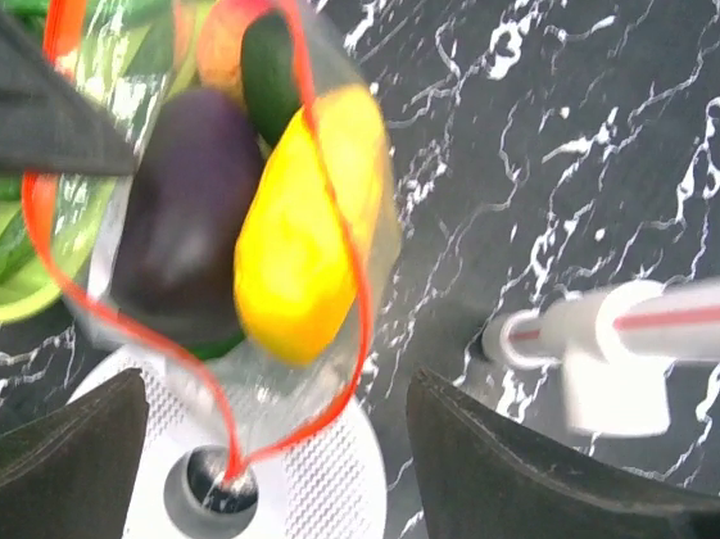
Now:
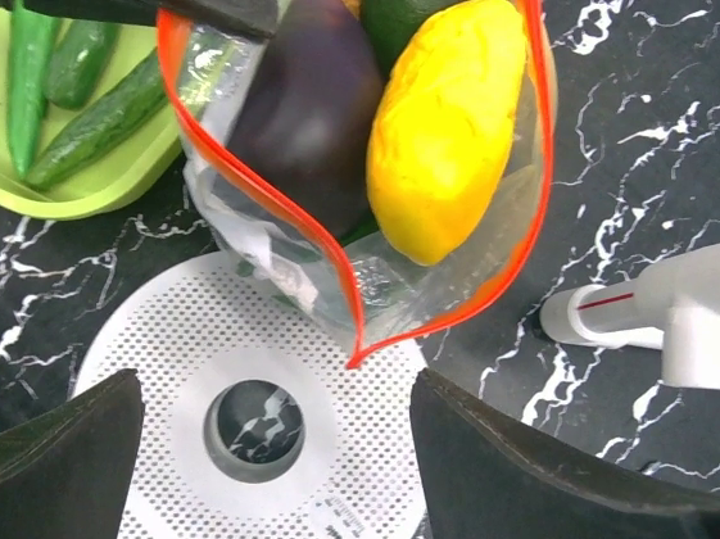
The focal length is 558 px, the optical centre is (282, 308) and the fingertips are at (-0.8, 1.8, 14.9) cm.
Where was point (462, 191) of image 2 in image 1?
[311, 307]
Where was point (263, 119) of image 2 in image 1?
[143, 250]
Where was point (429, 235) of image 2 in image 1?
[292, 344]
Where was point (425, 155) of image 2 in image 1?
[274, 279]
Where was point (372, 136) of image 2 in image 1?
[235, 257]
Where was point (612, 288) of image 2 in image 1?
[536, 317]
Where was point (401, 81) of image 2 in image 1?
[262, 193]
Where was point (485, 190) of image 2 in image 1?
[339, 297]
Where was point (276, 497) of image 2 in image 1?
out of view
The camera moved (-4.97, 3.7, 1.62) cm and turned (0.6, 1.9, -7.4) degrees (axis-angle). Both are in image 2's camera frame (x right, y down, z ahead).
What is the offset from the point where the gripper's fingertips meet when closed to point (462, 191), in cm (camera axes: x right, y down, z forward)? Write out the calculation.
Same point in image 1: (311, 307)
Lens distortion: small
Corrected for the turn = (311, 307) rotated by (-0.6, -1.9, 7.4) degrees = (292, 315)
Shift in x = 292 - 462 = -170 px
Pixels from centre = 292 - 282 = 10 px
Depth = (focal length × move right - pixels from centre × move ahead) / shift = (558 × (-4.97) - 10 × 1.62) / (-170) = (-2773.26 - 16.2) / (-170) = -2789.46 / (-170) = 16.4 cm
Right of the camera = (x - centre x) × depth / focal length = (462 - 282) × 16.4 / 558 = 5.3 cm
Down from the camera = (y - centre y) × depth / focal length = (191 - 308) × 16.4 / 558 = -3.4 cm
From the fingertips = (right, down, depth) - fingertips = (5.3, -3.4, 16.4) - (-0.8, 1.8, 14.9) = (6.1, -5.2, 1.5) cm
Between the fingers? no
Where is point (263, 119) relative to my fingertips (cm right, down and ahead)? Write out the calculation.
Same point in image 1: (143, 250)
Lens distortion: small
Corrected for the turn = (143, 250) rotated by (-0.6, -1.9, 7.4) degrees = (132, 237)
Shift in x = 132 - 263 = -131 px
Pixels from centre = 132 - 282 = -150 px
Depth = (focal length × move right - pixels from centre × move ahead) / shift = (558 × (-4.97) - (-150) × 1.62) / (-131) = (-2773.26 - (-243)) / (-131) = -2530.26 / (-131) = 19.3 cm
Right of the camera = (x - centre x) × depth / focal length = (263 - 282) × 19.3 / 558 = -0.7 cm
Down from the camera = (y - centre y) × depth / focal length = (119 - 308) × 19.3 / 558 = -6.5 cm
From the fingertips = (right, down, depth) - fingertips = (-0.7, -6.5, 19.3) - (-0.8, 1.8, 14.9) = (0.1, -8.3, 4.4) cm
Between the fingers? no
